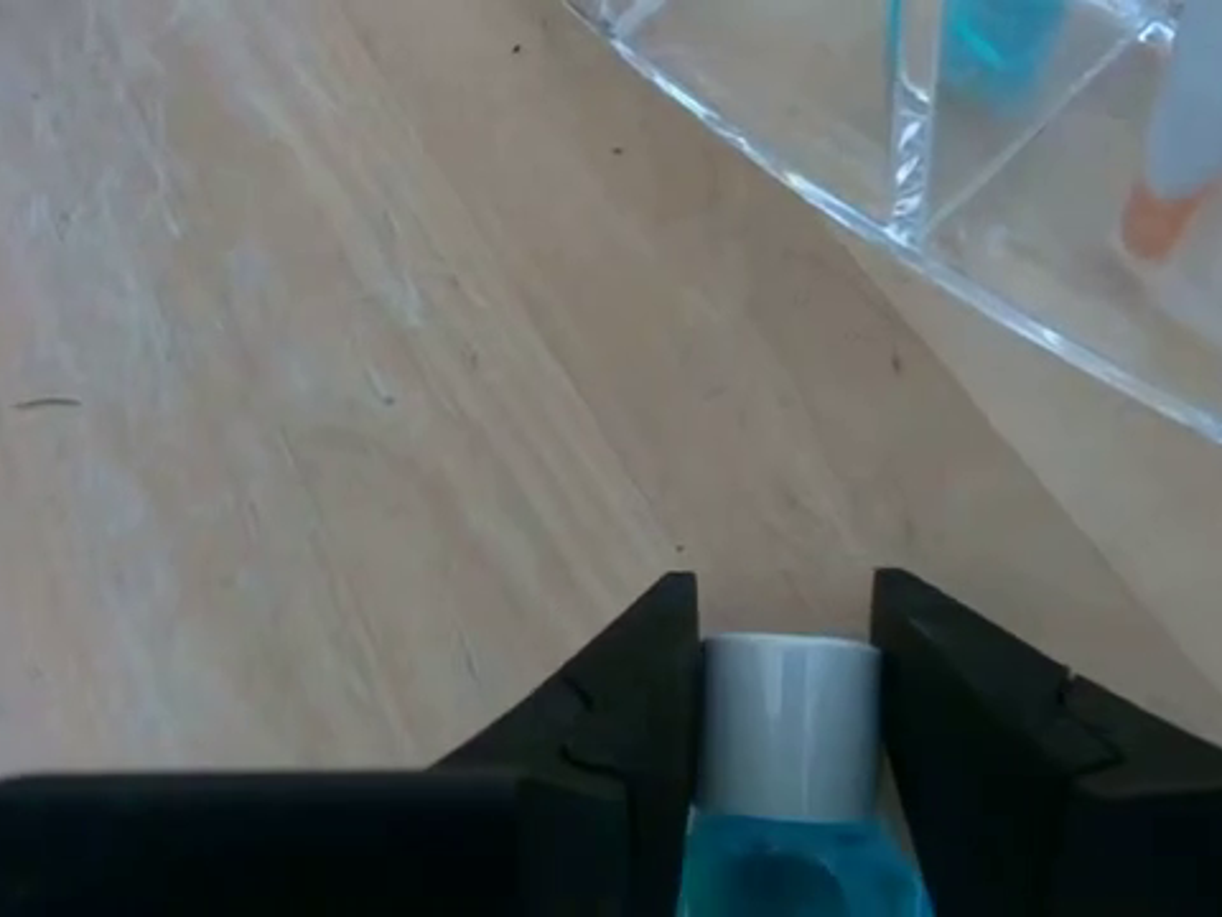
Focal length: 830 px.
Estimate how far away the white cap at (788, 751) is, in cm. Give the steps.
Real size ≈ 1.9 cm
Endpoints: (785, 817), (795, 637)
Apparent size = √((795 − 785)² + (817 − 637)²) = 180 px
Distance = focal length × real size ÷ apparent size = 830 × 1.9 ÷ 180 = 8.8 cm
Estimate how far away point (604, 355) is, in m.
0.130
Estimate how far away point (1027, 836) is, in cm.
6.3
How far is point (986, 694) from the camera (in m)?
0.071
